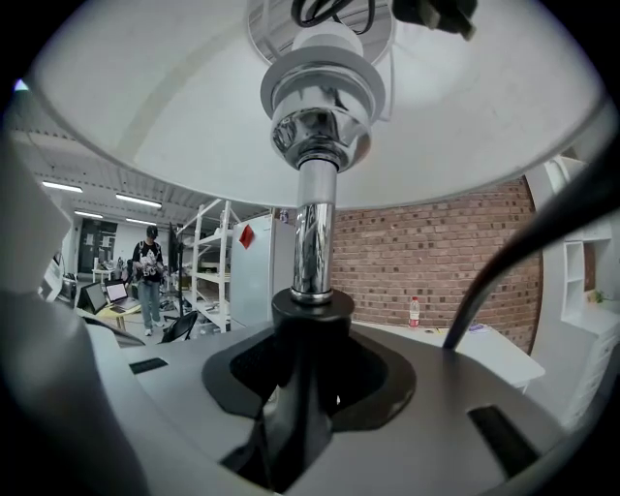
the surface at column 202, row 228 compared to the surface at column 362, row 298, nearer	surface at column 362, row 298
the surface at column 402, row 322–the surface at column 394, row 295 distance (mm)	219
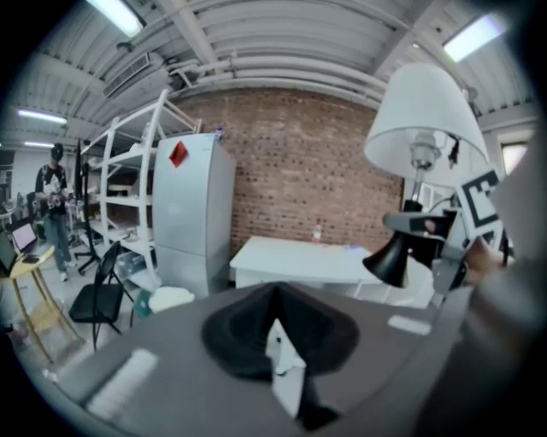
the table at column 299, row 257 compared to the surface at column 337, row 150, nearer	table at column 299, row 257
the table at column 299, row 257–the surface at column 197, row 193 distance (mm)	829
